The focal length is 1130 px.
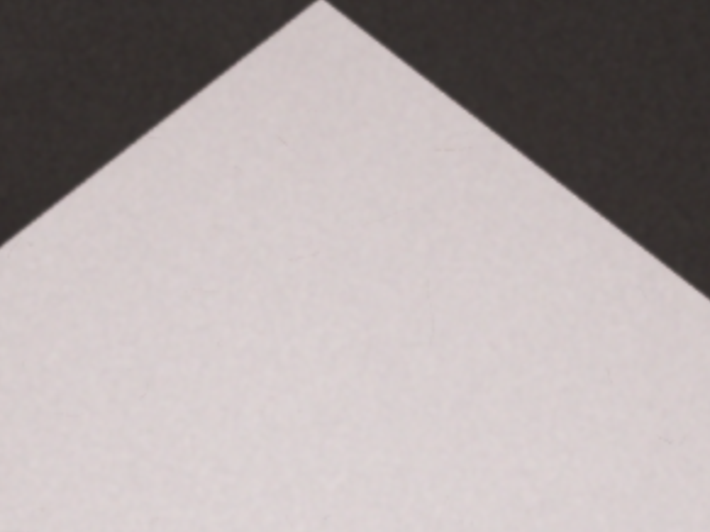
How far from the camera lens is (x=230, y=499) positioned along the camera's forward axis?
1.650 feet

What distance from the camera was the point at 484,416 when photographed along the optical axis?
0.546m

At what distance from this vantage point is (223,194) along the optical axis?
58.1 centimetres

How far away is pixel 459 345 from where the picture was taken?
0.562m

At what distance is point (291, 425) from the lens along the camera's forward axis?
0.526 meters

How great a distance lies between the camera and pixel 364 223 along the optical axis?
1.926ft
